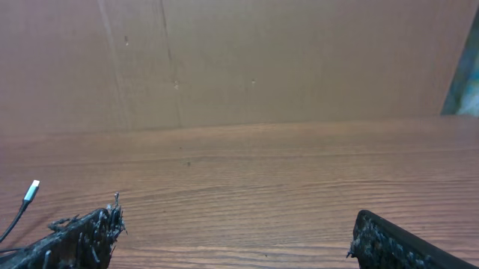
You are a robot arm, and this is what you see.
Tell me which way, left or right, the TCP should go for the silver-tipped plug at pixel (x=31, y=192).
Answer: Left.
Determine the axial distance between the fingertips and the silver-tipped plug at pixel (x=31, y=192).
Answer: About 20.3 centimetres.
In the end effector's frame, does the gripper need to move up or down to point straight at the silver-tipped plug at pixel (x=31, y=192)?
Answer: Down.
